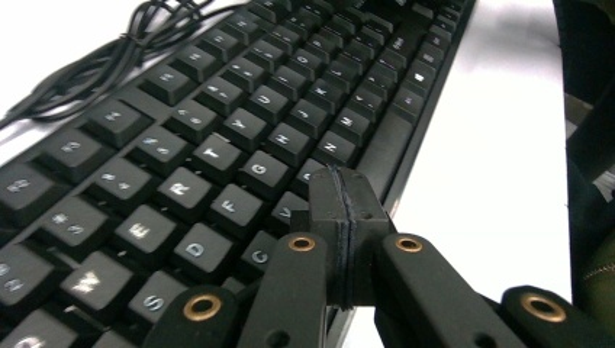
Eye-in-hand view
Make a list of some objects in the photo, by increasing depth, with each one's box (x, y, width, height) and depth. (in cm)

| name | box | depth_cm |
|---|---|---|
| black keyboard | [0, 0, 474, 348] | 12.0 |
| black coiled cable | [0, 0, 238, 129] | 17.1 |

